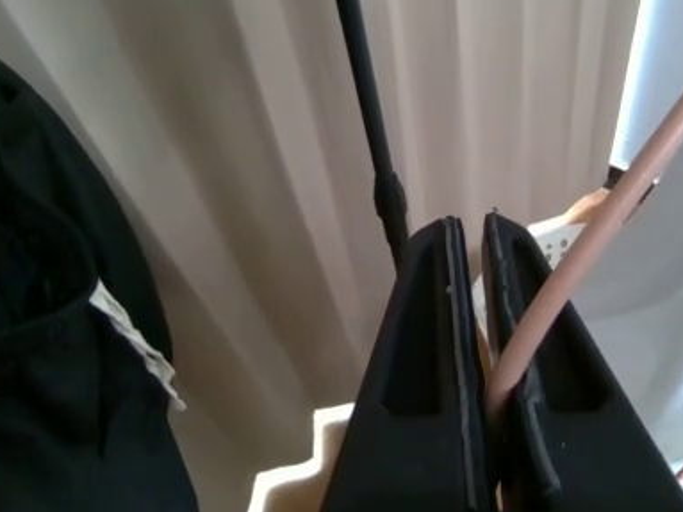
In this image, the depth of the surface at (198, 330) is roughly 92.1 centimeters.
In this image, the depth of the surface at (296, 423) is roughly 130.2 centimeters.
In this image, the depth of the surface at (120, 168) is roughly 71.2 centimeters.
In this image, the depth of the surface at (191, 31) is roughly 68.3 centimeters.
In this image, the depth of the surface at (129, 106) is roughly 69.7 centimeters.
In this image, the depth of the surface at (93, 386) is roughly 45.3 centimeters.
